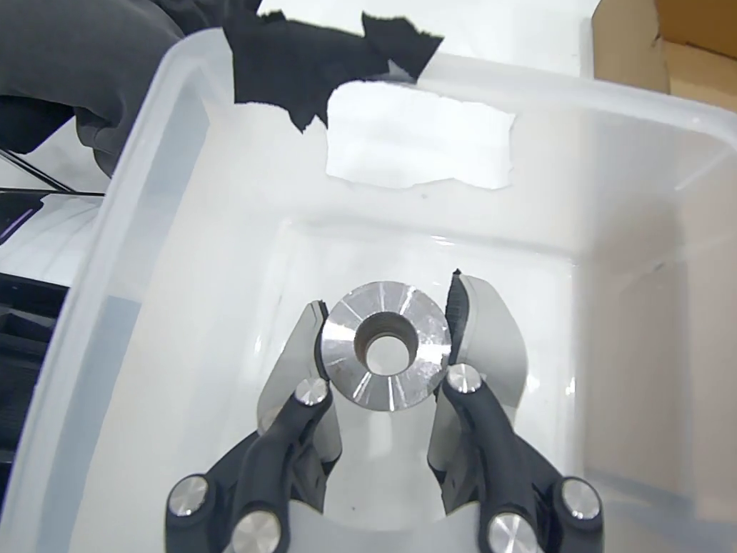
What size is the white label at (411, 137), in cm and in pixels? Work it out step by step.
Real size ≈ 7.0 cm
Endpoints: (328, 131), (509, 144)
Size in pixels = √((509 - 328)² + (144 - 131)²) = 181 px
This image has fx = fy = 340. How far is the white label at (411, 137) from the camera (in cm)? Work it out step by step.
Depth = focal length · real size / size in pixels = 340 · 7.0 / 181 = 13.1 cm
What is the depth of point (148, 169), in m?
0.10
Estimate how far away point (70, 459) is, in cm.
8.2
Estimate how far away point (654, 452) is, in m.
0.12
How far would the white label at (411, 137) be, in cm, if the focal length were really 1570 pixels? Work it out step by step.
Depth = focal length · real size / size in pixels = 1570 · 7.0 / 181 = 60.7 cm
